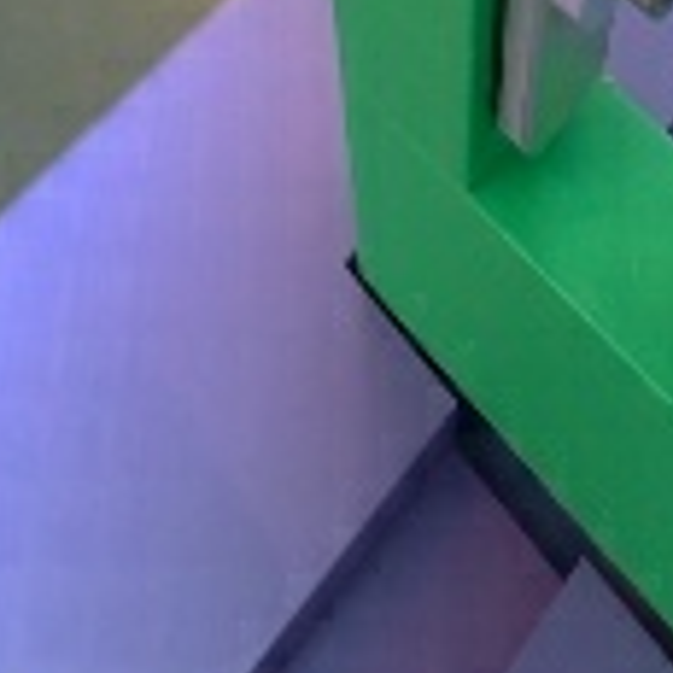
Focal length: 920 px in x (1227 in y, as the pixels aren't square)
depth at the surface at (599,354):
14.2 centimetres.
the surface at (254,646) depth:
18.0 centimetres.
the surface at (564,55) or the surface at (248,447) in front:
The surface at (564,55).
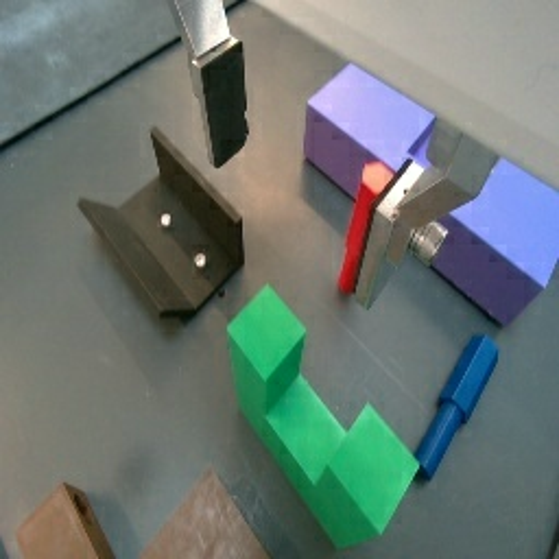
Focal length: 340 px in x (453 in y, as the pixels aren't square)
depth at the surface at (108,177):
35.8 centimetres.
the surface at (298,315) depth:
29.6 centimetres.
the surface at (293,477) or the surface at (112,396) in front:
The surface at (293,477).
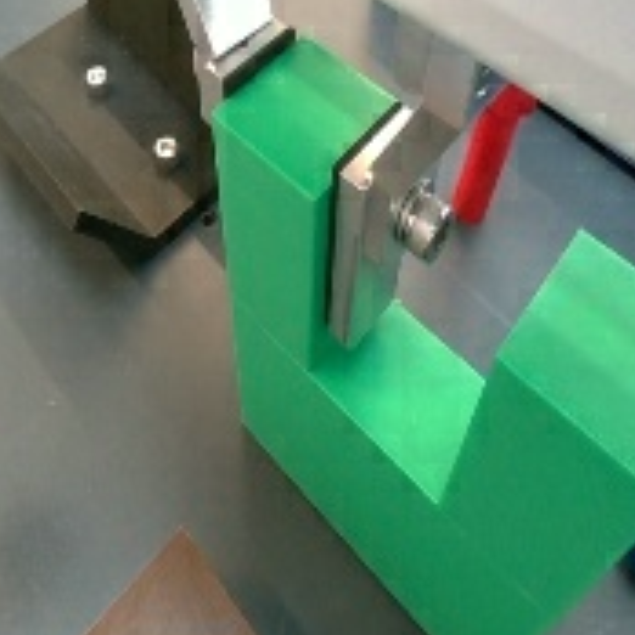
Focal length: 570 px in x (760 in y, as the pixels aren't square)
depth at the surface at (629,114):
6.7 centimetres.
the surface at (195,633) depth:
14.0 centimetres.
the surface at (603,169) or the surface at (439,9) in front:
The surface at (439,9).
